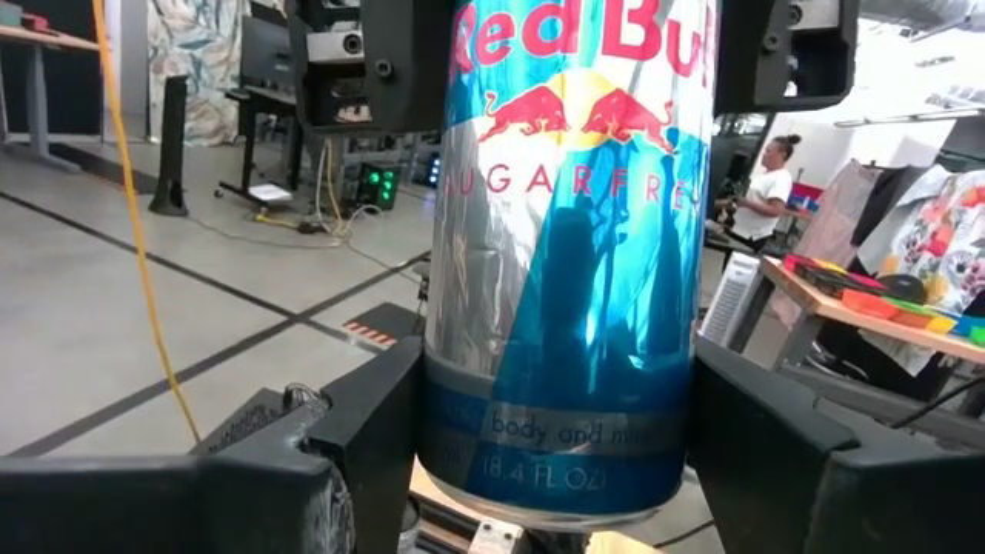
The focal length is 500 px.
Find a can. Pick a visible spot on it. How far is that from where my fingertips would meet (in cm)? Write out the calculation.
Where the fingertips would meet: at (542, 368), depth ~ 11.0 cm
Can: at (570, 213), depth ~ 8.2 cm
Forward = object depth - fingertip depth = 8.2 - 11.0 = -2.8 cm
Right of the fingertips ~ 0.2 cm
Down from the fingertips ~ -3.0 cm
Total distance = sqrt(forward**2 + right**2 + down**2) = sqrt((-2.8)**2 + 0.2**2 + (-3.0)**2) = 4.1 cm
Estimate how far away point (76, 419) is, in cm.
172.3
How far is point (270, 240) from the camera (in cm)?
361.3
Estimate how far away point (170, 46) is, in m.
4.381
